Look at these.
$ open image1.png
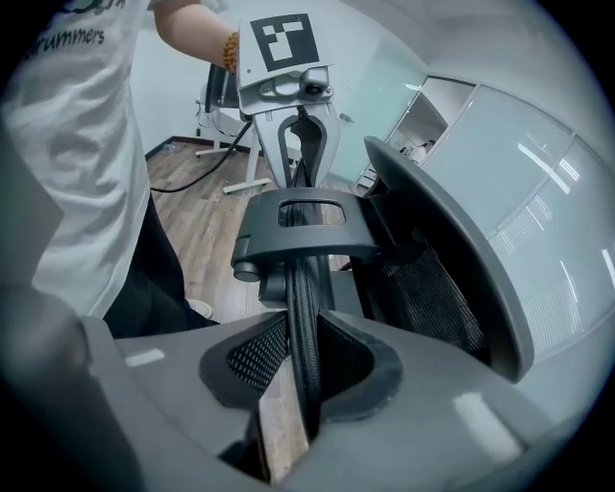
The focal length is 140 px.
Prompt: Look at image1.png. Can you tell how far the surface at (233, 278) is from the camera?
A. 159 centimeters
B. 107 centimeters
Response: B.

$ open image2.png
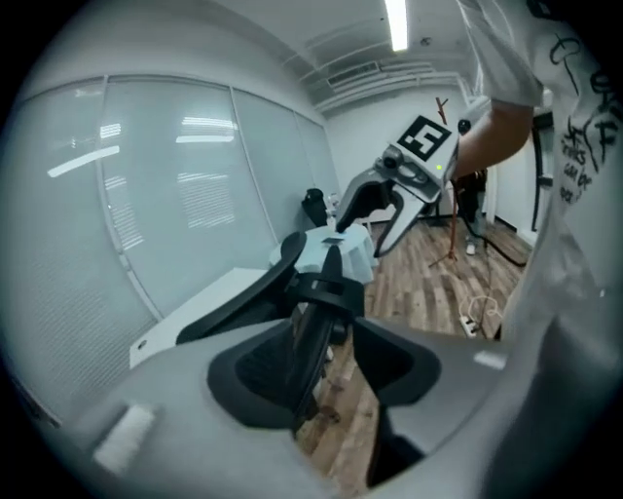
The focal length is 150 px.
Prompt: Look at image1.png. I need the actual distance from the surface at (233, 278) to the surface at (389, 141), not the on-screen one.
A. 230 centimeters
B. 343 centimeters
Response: B.

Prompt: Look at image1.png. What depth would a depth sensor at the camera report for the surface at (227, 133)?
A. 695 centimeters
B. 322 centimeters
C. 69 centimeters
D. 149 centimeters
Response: D.

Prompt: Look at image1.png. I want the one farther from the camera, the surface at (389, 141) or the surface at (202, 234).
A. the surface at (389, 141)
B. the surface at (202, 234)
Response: A.

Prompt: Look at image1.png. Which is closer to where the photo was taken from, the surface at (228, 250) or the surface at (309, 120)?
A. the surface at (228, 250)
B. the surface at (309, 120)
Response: B.

